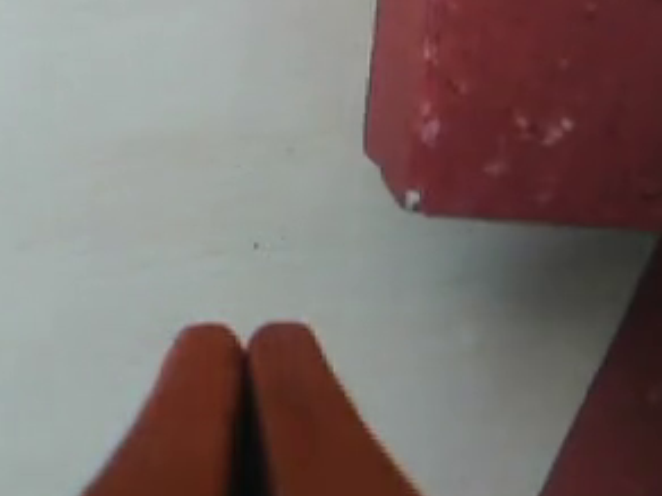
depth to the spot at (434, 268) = 20.0 centimeters
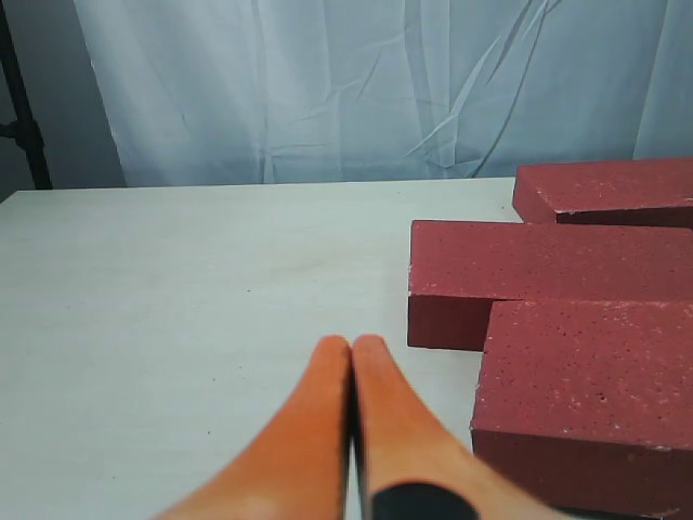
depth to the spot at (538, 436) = 26.3 centimeters
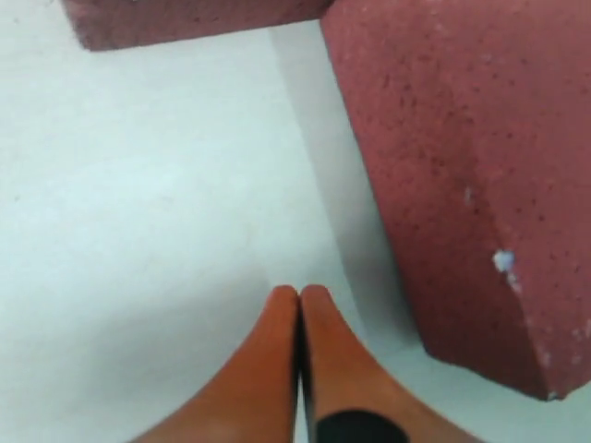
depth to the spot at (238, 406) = 6.7 centimeters
